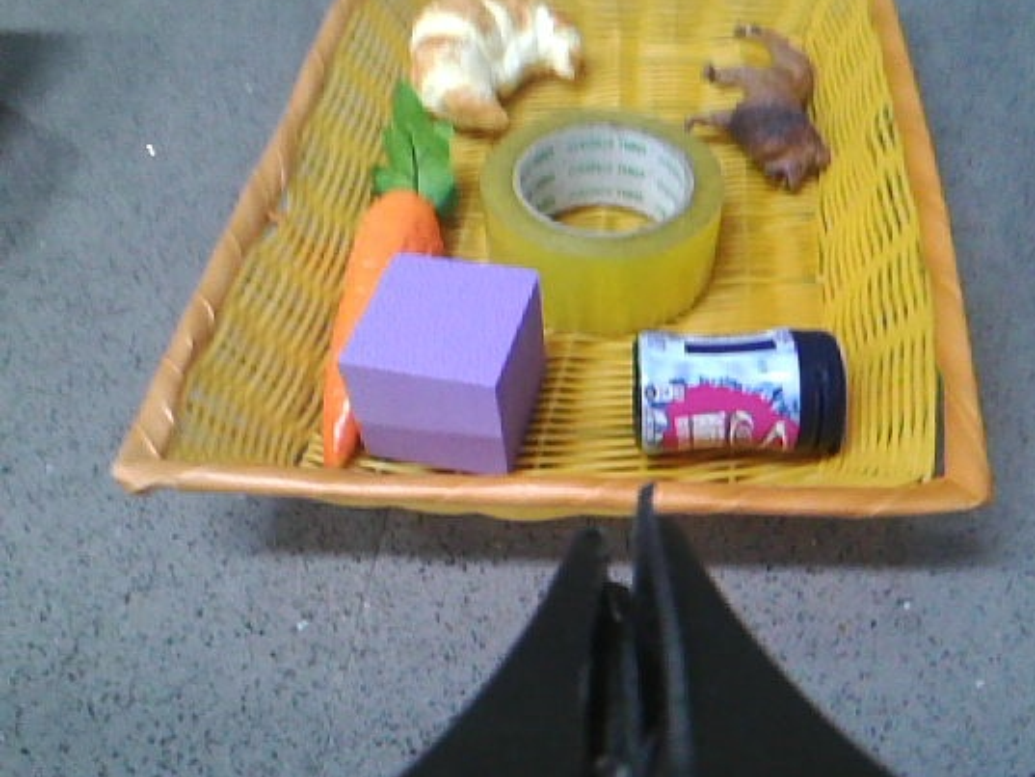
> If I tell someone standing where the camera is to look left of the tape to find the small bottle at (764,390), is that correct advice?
no
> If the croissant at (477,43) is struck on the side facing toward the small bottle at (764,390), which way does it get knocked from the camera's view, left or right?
left
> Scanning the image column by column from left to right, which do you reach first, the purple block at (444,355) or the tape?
the purple block
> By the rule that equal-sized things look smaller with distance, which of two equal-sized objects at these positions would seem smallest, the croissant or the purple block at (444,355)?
the croissant
